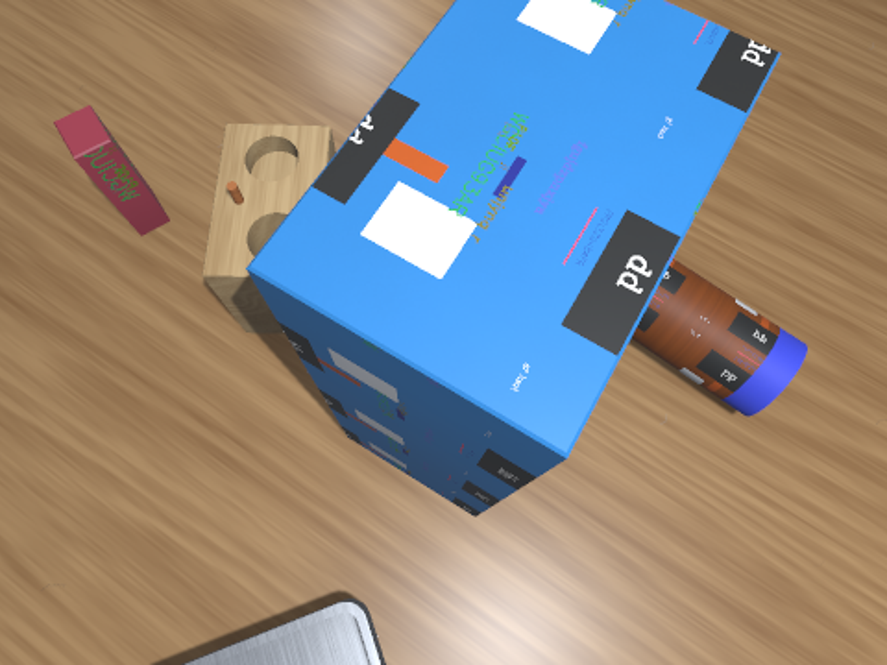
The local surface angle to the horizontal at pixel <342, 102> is 0 deg.
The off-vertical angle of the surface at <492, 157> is 90 deg.
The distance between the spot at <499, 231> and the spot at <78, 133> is 256mm.
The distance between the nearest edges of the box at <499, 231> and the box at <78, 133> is 161mm.
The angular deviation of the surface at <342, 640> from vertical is 90 deg.
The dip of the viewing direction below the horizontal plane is 70 deg.
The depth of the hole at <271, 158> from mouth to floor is 12mm.
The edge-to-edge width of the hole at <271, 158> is 26mm.
